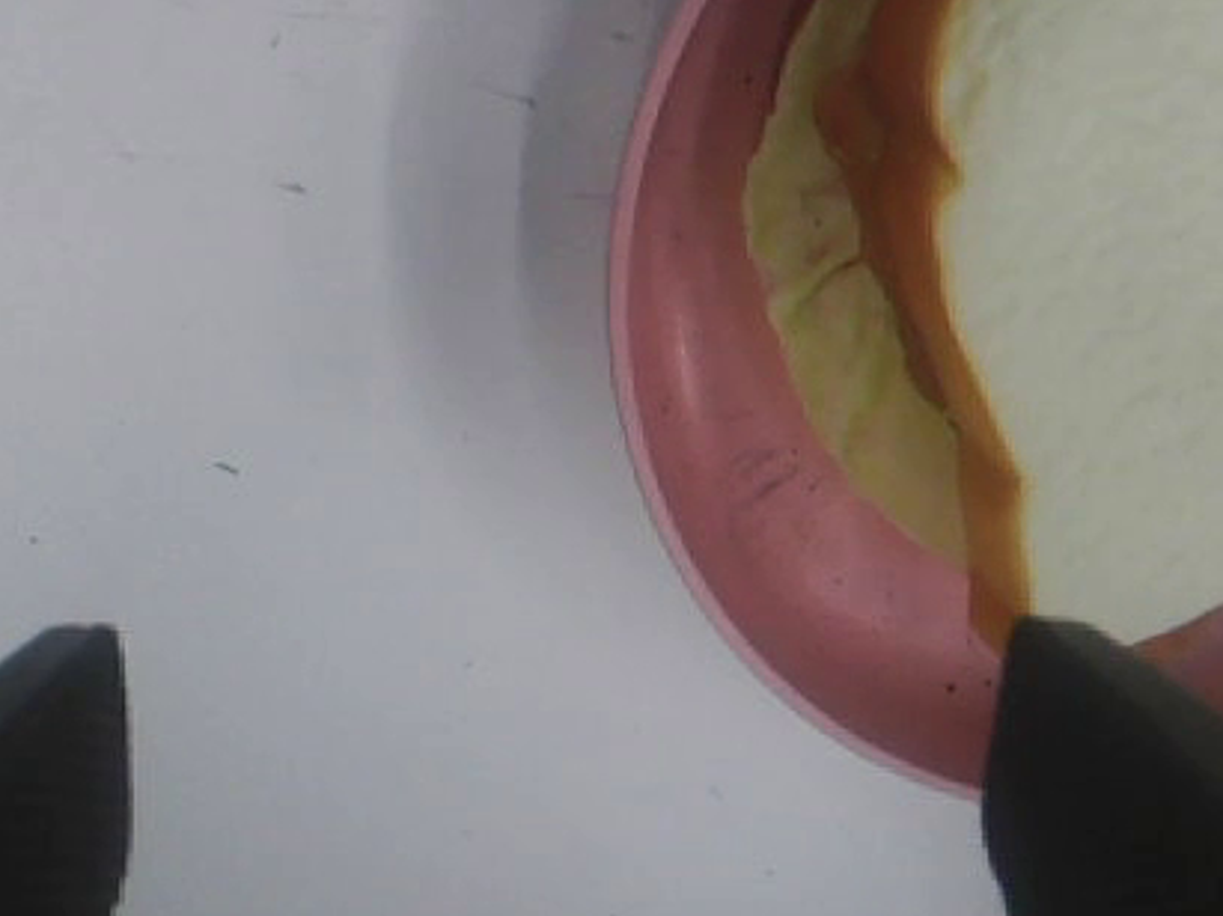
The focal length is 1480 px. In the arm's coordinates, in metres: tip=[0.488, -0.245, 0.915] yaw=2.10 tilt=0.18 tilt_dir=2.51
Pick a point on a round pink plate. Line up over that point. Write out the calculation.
Round pink plate: at (694, 462)
Spot straight below the gripper: (403, 265)
Gap right in the image ≈ 0.053 m
Gap up in the image ≈ -0.037 m
Image right, in the arm's axes = (cos(yaw), sin(yaw)) = (cos(2.10), sin(2.10)) = (-0.505, 0.863)
Image up, in the arm's axes = (-sin(yaw), cos(yaw)) = (-0.863, -0.505)
Move = gap right × image right + gap up × image up = 0.053 × (-0.505, 0.863) + (-0.037) × (-0.863, -0.505) = (0.005, 0.064) m
Goal = tip + move = (0.488, -0.245) + (0.005, 0.064) = (0.493, -0.181) m
Length of the move = √(0.005² + 0.064²) = 0.064 m
Lined up already (within 0.02 m)? 0.064 ≥ 0.02, so no
